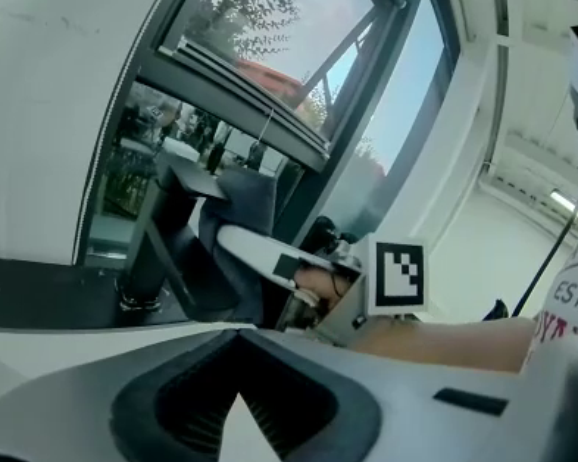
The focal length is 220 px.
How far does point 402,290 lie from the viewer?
178mm

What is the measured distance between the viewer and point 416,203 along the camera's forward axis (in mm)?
1472

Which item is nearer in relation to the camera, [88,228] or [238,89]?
[88,228]

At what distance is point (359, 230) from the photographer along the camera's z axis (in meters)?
1.726

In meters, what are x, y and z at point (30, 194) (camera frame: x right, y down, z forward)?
(-0.284, -0.039, 0.142)

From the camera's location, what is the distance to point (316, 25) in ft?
1.938

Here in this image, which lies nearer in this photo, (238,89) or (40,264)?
(40,264)

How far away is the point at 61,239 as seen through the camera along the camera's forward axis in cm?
19.0

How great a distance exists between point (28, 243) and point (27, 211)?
0.047m

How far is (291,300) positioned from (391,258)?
90 mm

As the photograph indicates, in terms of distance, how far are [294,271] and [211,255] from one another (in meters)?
0.075

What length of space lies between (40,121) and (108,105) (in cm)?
7.7

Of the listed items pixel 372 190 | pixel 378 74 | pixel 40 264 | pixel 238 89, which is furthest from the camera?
pixel 372 190

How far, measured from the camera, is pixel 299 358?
0.079 m

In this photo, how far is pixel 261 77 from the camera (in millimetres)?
573

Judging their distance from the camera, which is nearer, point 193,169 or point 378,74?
point 193,169

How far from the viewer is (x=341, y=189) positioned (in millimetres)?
1327

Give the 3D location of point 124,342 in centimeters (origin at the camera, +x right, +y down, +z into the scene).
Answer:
(-17.3, 12.7, 18.6)

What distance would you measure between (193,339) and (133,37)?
0.929 feet

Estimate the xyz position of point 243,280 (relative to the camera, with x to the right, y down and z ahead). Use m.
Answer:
(-0.039, 0.043, 0.189)

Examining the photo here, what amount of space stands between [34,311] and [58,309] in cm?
2.5

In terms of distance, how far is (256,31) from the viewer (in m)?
0.487

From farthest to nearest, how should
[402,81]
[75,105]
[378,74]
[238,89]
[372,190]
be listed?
1. [372,190]
2. [402,81]
3. [378,74]
4. [238,89]
5. [75,105]
